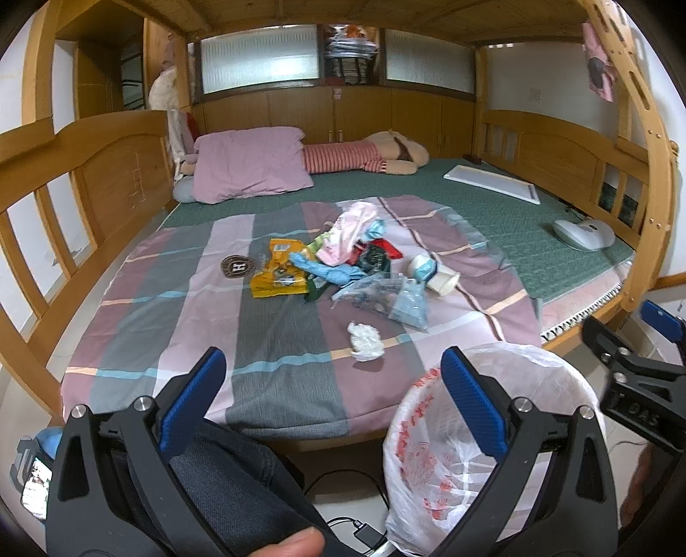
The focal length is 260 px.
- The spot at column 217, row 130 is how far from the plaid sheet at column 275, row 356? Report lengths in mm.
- ~1461 millimeters
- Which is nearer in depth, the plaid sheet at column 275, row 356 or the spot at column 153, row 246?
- the plaid sheet at column 275, row 356
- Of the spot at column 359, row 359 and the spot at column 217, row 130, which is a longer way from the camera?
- the spot at column 217, row 130
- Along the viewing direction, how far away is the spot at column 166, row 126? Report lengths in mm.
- ~900 millimeters
